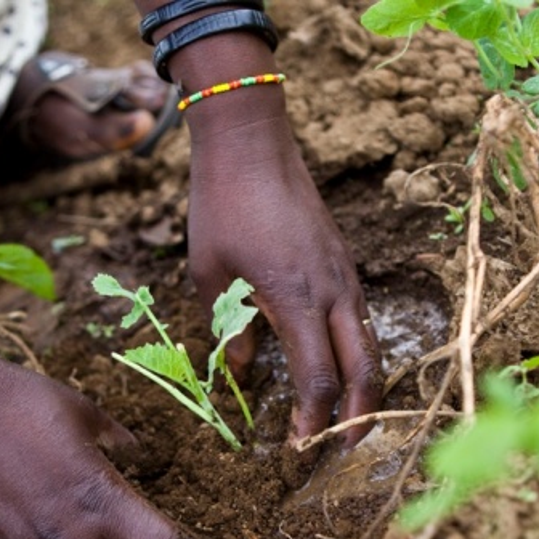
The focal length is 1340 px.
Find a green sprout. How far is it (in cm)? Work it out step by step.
Position in the image: (175, 355)
Edges: (106, 275), (252, 429)
Size in pixels = sqrt((252 - 106)^2 + (429 - 275)^2) = 212 px
Actual size ≈ 10.8 cm
Depth = focal length * actual size / size in pixels = 1340 * 10.8 / 212 = 68.3 cm
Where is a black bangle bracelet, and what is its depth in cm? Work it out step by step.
Position in the image: (212, 29)
Edges: (151, 56), (267, 18)
Size in pixels = sqrt((267 - 151)^2 + (56 - 18)^2) = 122 px
Actual size ≈ 6.8 cm
Depth = focal length * actual size / size in pixels = 1340 * 6.8 / 122 = 74.7 cm
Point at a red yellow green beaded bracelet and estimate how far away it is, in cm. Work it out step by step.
Position in the image: (230, 87)
Edges: (178, 101), (286, 76)
Size in pixels = sqrt((286 - 178)^2 + (101 - 76)^2) = 111 px
Actual size ≈ 6.3 cm
Depth = focal length * actual size / size in pixels = 1340 * 6.3 / 111 = 76.1 cm
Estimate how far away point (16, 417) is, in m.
0.669
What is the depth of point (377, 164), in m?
0.855
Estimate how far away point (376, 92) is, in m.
0.865
